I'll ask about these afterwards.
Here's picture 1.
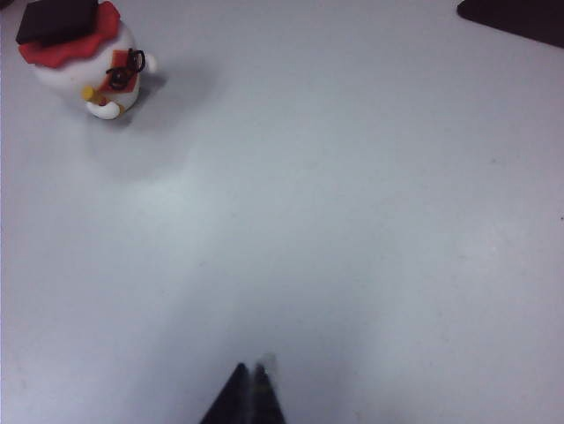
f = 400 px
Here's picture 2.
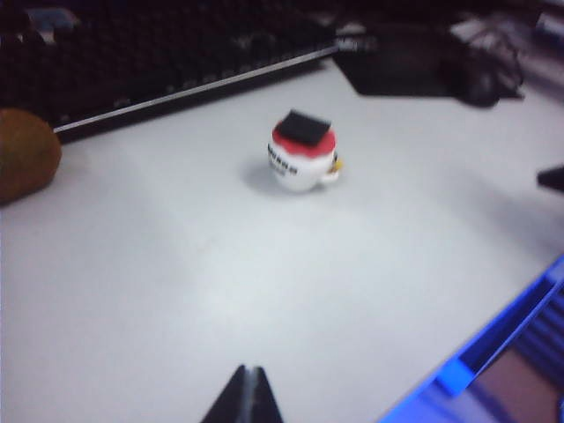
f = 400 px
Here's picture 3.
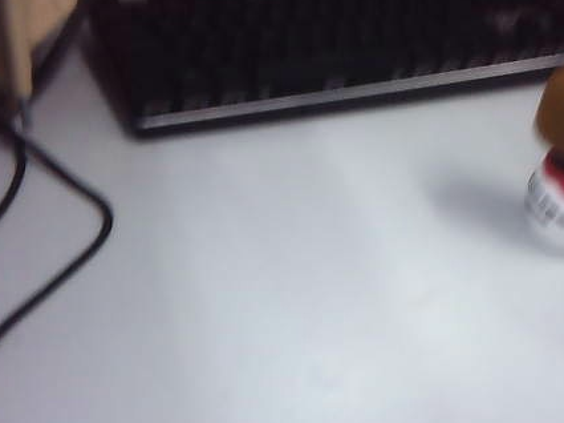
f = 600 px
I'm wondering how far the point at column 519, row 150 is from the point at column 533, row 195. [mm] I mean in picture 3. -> ~97 millimeters
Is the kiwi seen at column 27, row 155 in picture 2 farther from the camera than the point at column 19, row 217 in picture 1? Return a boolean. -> True
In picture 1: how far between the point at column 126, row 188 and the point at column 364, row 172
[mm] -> ~117 millimeters
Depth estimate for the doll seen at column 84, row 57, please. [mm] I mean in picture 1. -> ~194 millimeters
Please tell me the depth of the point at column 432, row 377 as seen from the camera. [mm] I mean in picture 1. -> ~134 millimeters
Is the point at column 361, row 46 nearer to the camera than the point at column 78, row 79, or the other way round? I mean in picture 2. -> The point at column 78, row 79
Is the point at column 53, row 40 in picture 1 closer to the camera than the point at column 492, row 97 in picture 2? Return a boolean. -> True
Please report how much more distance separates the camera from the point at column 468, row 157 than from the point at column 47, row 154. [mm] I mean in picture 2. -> ~135 millimeters
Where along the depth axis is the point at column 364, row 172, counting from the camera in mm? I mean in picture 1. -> ~185 millimeters
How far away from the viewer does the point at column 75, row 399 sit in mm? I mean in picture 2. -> ~192 millimeters
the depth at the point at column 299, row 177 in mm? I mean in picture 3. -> ~362 millimeters
